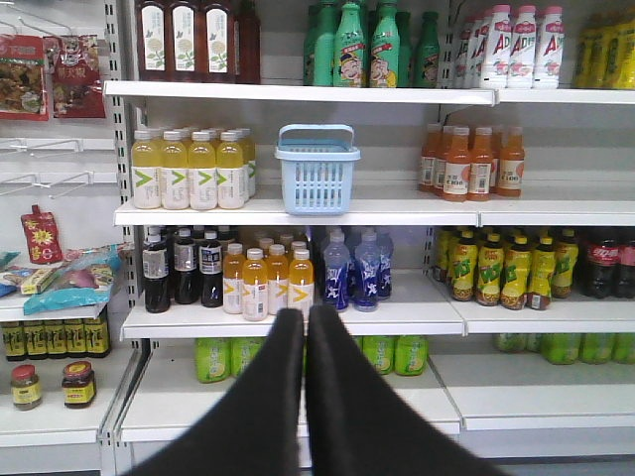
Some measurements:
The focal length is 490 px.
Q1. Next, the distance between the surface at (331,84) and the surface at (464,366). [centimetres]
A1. 101 centimetres.

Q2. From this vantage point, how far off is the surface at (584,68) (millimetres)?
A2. 1434 millimetres.

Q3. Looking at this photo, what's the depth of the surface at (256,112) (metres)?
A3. 1.23 metres.

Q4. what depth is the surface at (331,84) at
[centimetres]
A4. 102 centimetres.

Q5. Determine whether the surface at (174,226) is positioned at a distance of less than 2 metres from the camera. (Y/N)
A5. Y.

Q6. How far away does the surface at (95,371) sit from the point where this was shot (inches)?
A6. 49 inches.

